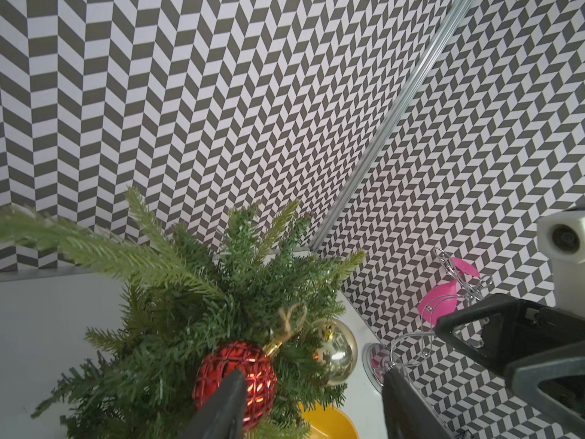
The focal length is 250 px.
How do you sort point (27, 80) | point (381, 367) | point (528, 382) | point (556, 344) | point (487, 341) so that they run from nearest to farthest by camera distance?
point (528, 382) → point (556, 344) → point (487, 341) → point (27, 80) → point (381, 367)

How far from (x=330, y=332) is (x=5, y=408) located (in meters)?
0.438

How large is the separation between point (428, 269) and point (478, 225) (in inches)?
6.54

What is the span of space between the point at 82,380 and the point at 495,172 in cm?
80.2

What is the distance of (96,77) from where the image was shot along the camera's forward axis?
350 millimetres

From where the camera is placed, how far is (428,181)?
2.326ft

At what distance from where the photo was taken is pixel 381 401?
61.5 centimetres

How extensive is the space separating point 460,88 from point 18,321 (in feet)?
3.302

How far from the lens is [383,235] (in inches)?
31.61

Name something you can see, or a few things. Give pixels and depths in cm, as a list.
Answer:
- red ornament (256, 369): 15.8 cm

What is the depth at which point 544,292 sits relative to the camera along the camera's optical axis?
55.2cm

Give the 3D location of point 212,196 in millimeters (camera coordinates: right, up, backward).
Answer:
(-187, 50, -588)

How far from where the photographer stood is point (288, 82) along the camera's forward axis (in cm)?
51.5

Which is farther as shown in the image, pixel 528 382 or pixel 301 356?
pixel 301 356

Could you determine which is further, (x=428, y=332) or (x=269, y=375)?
(x=428, y=332)

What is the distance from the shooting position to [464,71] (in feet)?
2.113

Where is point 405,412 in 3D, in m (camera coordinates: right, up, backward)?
(0.031, -0.050, -0.068)

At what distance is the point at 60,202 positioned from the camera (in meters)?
0.419
